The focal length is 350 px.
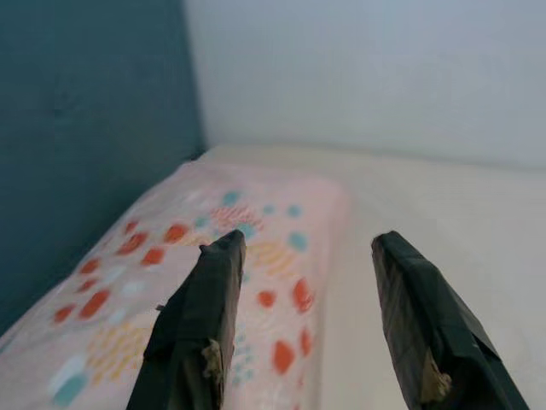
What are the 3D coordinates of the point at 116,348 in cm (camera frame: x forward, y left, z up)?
(30.5, 14.0, -13.1)

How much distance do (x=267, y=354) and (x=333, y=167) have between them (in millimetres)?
548

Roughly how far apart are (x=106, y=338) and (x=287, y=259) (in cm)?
21.0

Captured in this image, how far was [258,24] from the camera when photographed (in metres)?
0.789

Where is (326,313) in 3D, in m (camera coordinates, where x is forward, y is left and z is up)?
(0.486, -0.072, -0.157)

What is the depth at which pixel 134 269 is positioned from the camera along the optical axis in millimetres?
383

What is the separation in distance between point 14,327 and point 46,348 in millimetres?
76

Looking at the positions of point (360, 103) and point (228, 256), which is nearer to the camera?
point (228, 256)

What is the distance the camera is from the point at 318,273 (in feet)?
1.472

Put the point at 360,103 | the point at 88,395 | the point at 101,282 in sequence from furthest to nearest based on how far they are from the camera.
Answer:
1. the point at 360,103
2. the point at 101,282
3. the point at 88,395

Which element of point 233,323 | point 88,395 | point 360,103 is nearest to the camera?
point 233,323

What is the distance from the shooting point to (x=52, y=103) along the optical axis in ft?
1.573

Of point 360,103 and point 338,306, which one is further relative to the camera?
point 360,103

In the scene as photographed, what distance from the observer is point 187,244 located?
0.415m

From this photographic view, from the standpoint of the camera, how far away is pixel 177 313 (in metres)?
0.071

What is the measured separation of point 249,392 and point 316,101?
2.258 feet

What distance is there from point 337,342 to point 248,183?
0.259 m

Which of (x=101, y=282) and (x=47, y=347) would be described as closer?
(x=47, y=347)

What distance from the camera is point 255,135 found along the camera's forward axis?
0.922 metres

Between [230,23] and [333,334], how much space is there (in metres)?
0.701

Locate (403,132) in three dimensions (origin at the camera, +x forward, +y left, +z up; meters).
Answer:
(0.839, -0.310, 0.164)

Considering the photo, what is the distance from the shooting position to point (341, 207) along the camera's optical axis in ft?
1.828

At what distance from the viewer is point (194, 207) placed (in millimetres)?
472
